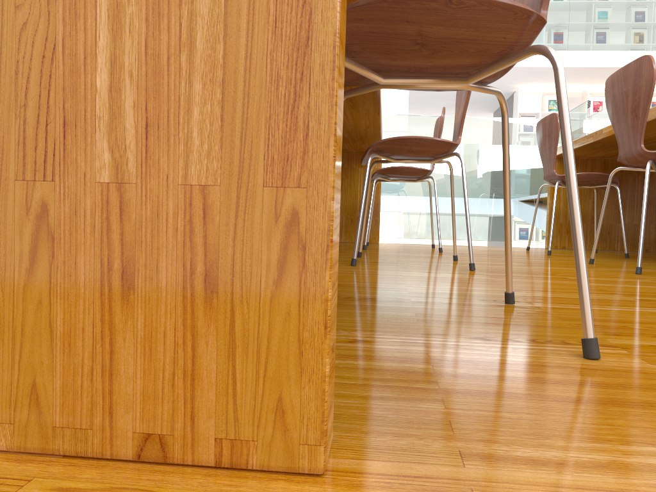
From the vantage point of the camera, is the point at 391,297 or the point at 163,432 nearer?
the point at 163,432

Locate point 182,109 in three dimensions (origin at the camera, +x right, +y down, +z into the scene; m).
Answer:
(-0.08, -0.08, 0.32)

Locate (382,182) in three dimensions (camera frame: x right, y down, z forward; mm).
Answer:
(342, -394, 3546)

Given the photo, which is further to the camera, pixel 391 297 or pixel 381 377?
pixel 391 297

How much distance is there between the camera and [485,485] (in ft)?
1.03

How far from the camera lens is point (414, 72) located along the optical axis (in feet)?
2.67

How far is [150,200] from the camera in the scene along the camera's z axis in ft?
1.05

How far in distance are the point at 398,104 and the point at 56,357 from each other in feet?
30.7

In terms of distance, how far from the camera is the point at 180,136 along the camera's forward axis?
0.32 metres

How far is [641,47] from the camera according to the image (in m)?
7.85

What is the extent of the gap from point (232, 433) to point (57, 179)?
175 millimetres

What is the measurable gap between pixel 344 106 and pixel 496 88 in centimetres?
122

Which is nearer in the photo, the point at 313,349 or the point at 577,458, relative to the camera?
the point at 313,349

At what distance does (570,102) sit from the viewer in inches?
397

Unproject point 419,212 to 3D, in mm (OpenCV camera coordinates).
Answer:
(571, -210, 3552)

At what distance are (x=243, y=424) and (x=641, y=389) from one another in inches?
15.0

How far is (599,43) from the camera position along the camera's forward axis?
7.90 m

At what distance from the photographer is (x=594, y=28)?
7.89 meters

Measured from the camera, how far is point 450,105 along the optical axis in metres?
10.7

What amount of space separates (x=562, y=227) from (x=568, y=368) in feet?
10.3

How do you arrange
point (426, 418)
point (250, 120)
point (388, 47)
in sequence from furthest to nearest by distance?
point (388, 47), point (426, 418), point (250, 120)

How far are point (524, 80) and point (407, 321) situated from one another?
345 inches

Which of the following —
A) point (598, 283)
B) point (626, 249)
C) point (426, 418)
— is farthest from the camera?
point (626, 249)
